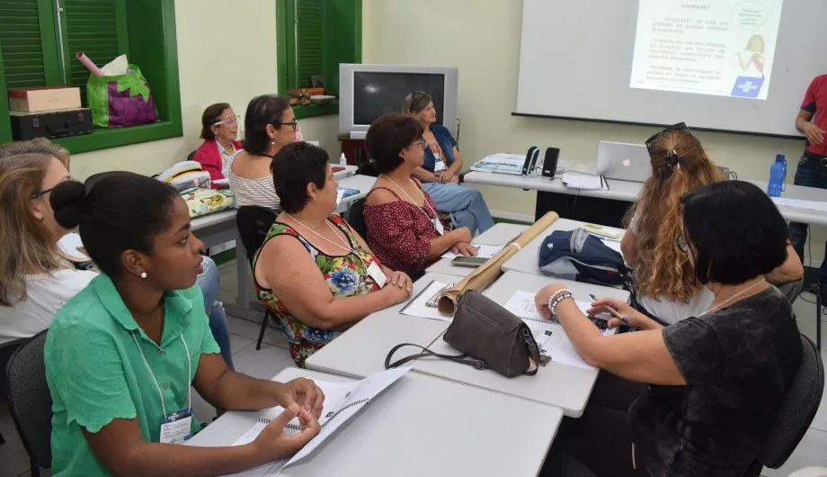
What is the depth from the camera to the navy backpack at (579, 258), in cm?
249.2
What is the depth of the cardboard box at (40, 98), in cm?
347.9
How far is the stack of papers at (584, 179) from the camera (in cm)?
403.1
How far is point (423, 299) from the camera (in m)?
2.221
